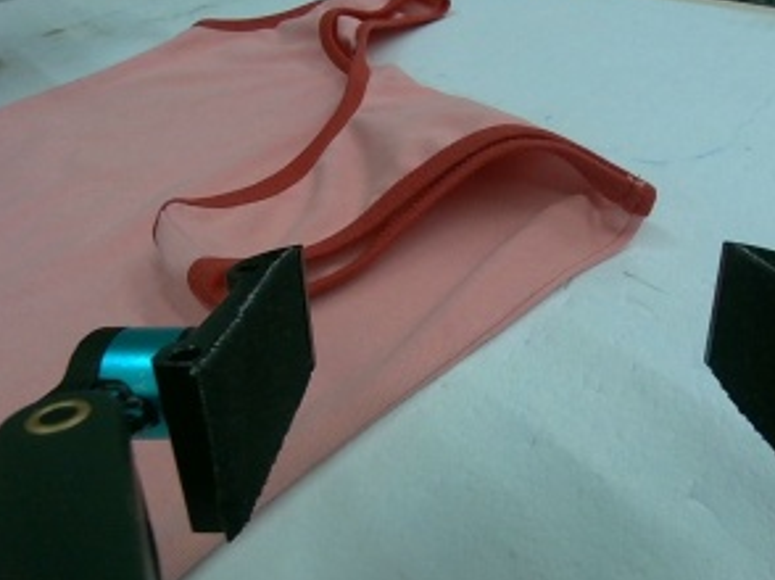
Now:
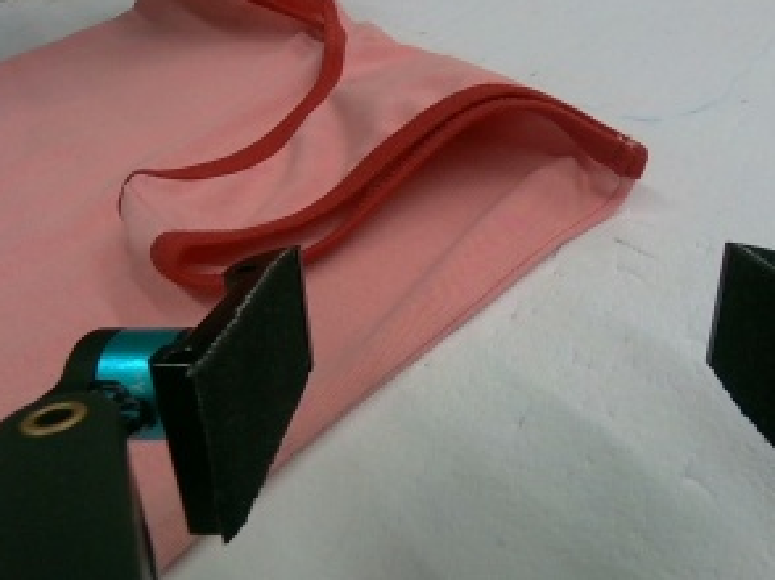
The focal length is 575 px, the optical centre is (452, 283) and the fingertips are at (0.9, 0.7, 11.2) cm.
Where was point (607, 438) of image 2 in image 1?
[616, 459]
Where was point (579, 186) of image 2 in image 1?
[590, 223]
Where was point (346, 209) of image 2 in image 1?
[369, 238]
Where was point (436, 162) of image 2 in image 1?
[455, 196]
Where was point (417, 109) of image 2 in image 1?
[438, 146]
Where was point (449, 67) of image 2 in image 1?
[467, 108]
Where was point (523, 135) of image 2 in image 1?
[538, 174]
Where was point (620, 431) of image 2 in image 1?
[628, 452]
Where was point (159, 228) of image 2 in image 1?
[193, 253]
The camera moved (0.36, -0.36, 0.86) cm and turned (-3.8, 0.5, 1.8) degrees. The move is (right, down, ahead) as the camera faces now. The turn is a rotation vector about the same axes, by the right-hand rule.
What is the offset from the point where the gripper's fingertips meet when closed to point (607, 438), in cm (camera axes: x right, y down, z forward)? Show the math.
Match in image 1: (616, 459)
Lens distortion: small
With the camera's turn undone = (616, 459) rotated by (3.8, -0.5, -1.8) degrees = (613, 413)
Parallax in y = 413 - 438 = -25 px
Pixels from centre = 413 - 283 = 130 px
Depth = (focal length * move down - pixels from centre * move ahead) / parallax = (575 * (-0.36) - 130 * 0.86) / (-25) = (-207 - 111.8) / (-25) = -318.8 / (-25) = 12.8 cm
Right of the camera = (x - centre x) * depth / focal length = (607 - 452) * 12.8 / 575 = 3.5 cm
Down from the camera = (y - centre y) * depth / focal length = (438 - 283) * 12.8 / 575 = 3.5 cm
Offset = (right, down, depth) - fingertips = (3.5, 3.5, 12.8) - (0.9, 0.7, 11.2) = (2.6, 2.8, 1.6) cm
Between the fingers? no
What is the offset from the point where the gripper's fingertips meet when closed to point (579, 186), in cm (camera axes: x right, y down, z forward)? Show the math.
Match in image 1: (590, 223)
Lens distortion: small
With the camera's turn undone = (590, 223) rotated by (3.8, -0.5, -1.8) degrees = (583, 180)
Parallax in y = 180 - 186 = -6 px, too small to triangulate
Depth by eye: about 18.5 cm
Right of the camera = (x - centre x) * depth / focal length = (579 - 452) * 18.5 / 575 = 4.1 cm
Down from the camera = (y - centre y) * depth / focal length = (186 - 283) * 18.5 / 575 = -3.1 cm
Offset = (right, down, depth) - fingertips = (4.1, -3.1, 18.5) - (0.9, 0.7, 11.2) = (3.2, -3.8, 7.3) cm
Between the fingers? no
